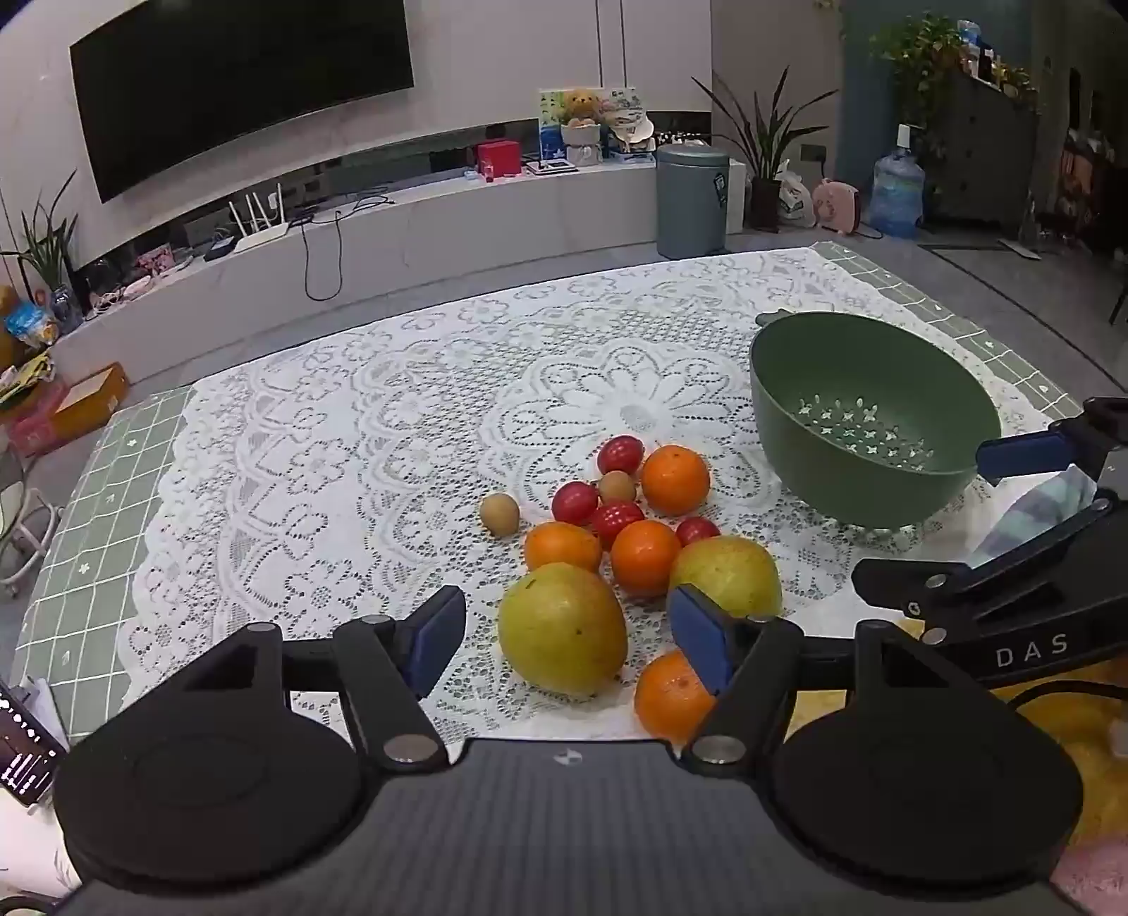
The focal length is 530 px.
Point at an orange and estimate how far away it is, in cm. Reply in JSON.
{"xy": [675, 475], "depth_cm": 32.9}
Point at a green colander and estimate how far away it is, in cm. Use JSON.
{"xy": [871, 424], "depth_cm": 40.0}
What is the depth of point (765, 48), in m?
1.569
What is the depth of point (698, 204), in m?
1.554
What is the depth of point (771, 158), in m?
1.777
